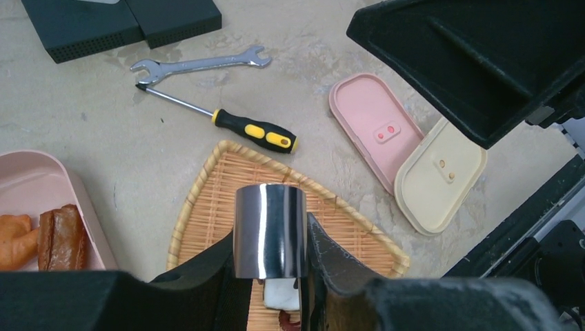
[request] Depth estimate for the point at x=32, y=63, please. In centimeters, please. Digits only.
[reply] 33.0
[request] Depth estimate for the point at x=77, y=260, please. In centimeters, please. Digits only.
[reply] 25.9
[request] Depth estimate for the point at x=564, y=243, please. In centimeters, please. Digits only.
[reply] 41.1
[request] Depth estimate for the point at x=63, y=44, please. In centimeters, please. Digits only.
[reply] 32.0
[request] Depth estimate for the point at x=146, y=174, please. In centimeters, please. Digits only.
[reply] 31.9
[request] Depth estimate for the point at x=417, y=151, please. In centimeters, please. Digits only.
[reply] 37.6
